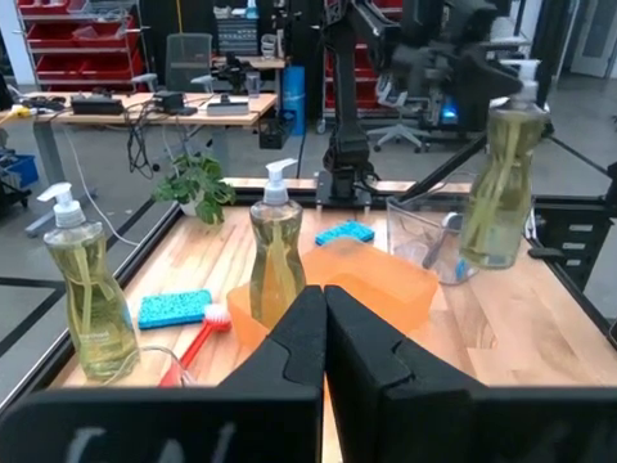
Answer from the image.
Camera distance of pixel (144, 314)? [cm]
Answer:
Its depth is about 59.4 centimeters.
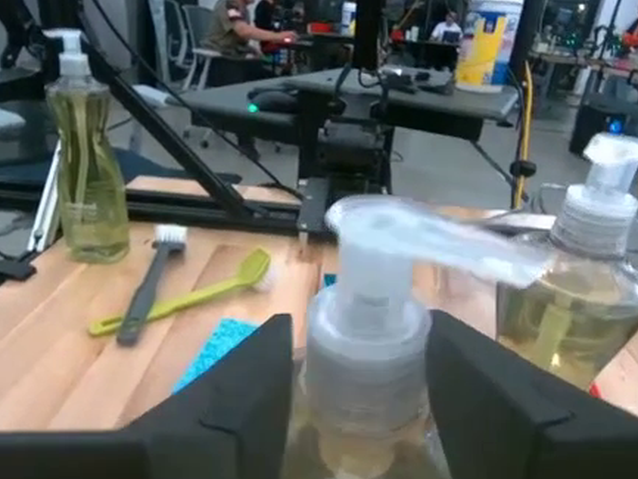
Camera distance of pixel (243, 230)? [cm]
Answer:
Its depth is about 65.7 centimeters.
